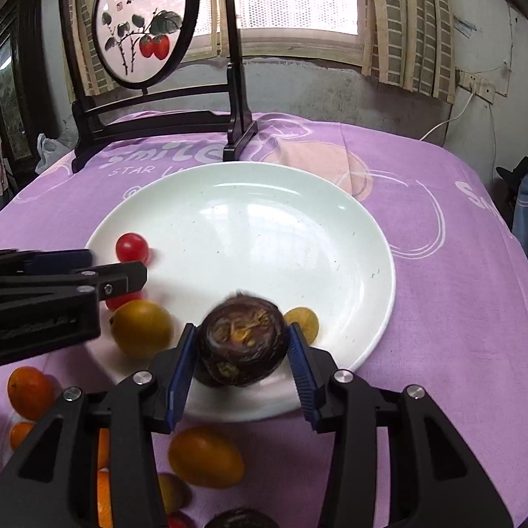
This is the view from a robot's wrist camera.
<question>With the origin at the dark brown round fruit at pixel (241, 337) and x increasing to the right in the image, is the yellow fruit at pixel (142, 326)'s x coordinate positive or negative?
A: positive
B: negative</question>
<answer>B</answer>
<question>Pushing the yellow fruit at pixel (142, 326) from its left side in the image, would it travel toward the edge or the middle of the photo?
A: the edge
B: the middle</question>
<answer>B</answer>
